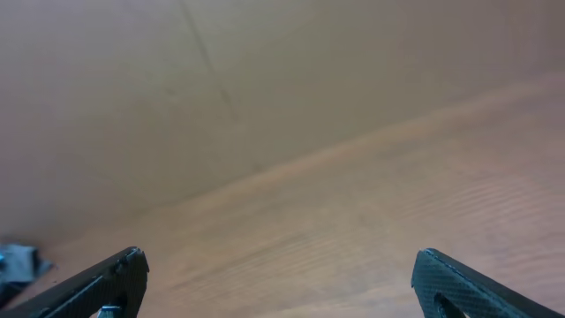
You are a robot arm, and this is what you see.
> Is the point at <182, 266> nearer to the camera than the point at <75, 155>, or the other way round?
The point at <182, 266> is the nearer one.
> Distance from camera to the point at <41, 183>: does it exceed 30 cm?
yes
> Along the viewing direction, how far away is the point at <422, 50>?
It's roughly 54.6 cm from the lens.
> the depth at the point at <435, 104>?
The camera is 59.0 cm from the point at <435, 104>.
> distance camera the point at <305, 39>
The depth is 53.7 cm.
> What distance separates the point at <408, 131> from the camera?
Looks like 54.7 cm.
